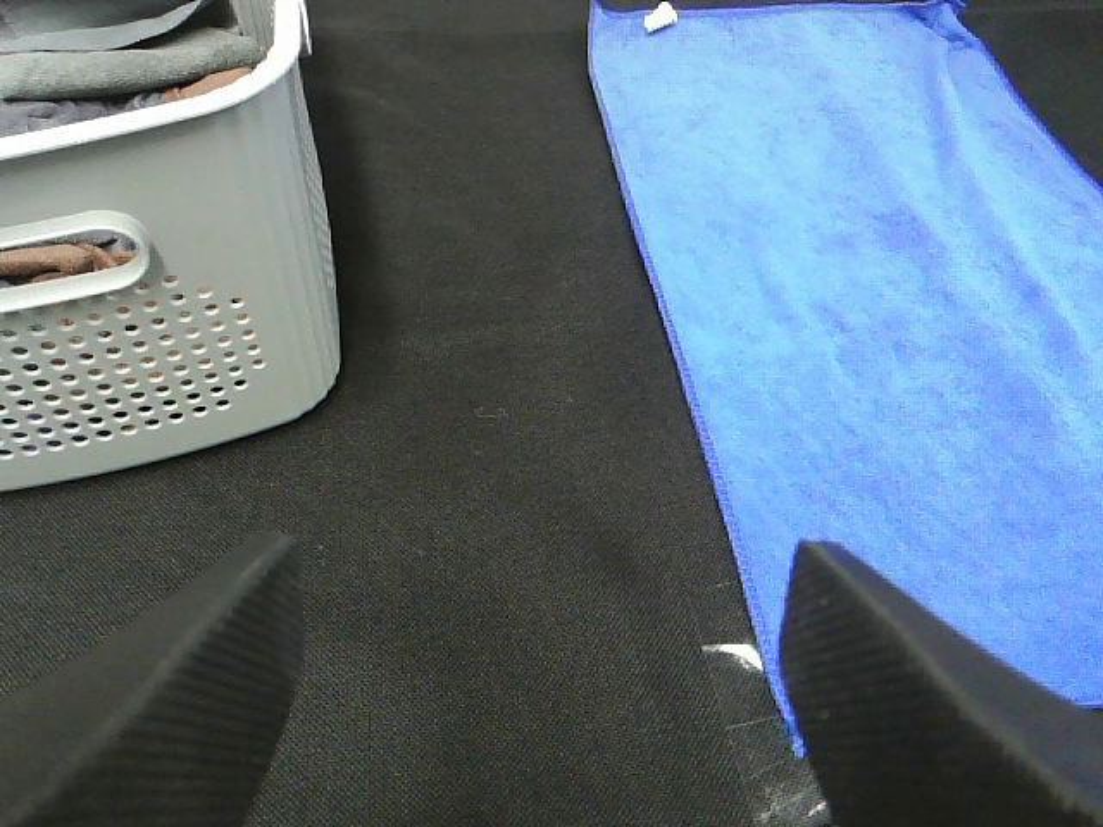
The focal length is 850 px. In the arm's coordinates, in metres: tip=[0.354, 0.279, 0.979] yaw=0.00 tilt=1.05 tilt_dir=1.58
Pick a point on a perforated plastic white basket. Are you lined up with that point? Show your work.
Perforated plastic white basket: at (193, 345)
Going straight down, the gripper lands: below the picture
Offset right in the picture ≈ -0.149 m
Offset up in the picture ≈ 0.192 m
Picture right, in the arm's axes = (cos(yaw), sin(yaw)) = (cos(0.00), sin(0.00)) = (1.000, 0.000)
Picture up, in the arm's axes = (-sin(yaw), cos(yaw)) = (0.000, 1.000)
Move = offset right × picture right + offset up × picture up = -0.149 × (1.000, 0.000) + 0.192 × (0.000, 1.000) = (-0.149, 0.192) m
New position = tip + move = (0.354, 0.279) + (-0.149, 0.192) = (0.205, 0.471) m
Distance to move = √((-0.149)² + 0.192²) = 0.243 m
Lined up (within 0.02 m)? 0.243 ≥ 0.02, so no
